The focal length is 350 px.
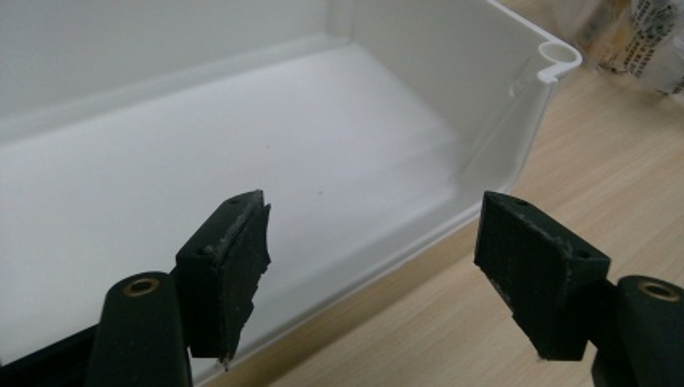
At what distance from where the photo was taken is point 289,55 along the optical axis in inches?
10.77

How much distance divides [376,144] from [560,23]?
243 millimetres

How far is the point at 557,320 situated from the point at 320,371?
0.107 meters

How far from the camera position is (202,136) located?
0.219m

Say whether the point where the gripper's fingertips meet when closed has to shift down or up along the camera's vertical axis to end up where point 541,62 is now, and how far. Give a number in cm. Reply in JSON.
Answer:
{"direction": "up", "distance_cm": 6.8}

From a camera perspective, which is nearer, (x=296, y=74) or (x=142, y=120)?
(x=142, y=120)

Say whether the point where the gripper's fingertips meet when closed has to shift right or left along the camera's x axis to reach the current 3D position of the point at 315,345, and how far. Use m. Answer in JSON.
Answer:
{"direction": "left", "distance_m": 0.021}

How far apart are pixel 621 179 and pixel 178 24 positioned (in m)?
0.306

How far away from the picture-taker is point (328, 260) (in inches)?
7.01

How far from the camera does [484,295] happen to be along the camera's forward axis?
0.569 feet

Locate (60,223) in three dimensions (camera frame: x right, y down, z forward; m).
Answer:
(-0.145, 0.015, 0.179)

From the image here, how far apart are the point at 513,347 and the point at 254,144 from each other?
0.585 ft

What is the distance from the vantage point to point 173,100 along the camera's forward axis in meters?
0.236

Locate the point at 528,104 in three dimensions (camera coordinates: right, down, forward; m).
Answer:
(0.082, -0.040, 0.154)

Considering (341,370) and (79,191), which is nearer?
(341,370)

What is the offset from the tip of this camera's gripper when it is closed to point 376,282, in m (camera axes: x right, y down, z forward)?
(0.007, 0.037, 0.059)

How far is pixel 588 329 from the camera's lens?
70mm

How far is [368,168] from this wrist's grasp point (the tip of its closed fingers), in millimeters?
103

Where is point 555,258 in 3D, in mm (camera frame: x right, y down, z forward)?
(43, 13, 71)

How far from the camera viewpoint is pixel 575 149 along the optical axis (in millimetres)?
239

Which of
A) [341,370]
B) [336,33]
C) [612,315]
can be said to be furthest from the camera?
[336,33]

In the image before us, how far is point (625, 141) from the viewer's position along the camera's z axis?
0.811 ft

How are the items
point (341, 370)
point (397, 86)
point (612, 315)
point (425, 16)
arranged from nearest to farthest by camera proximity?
point (612, 315), point (341, 370), point (425, 16), point (397, 86)

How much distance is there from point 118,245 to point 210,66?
0.471 ft

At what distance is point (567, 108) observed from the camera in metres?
0.263

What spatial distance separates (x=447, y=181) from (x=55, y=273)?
0.210m

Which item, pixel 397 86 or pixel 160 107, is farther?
pixel 397 86
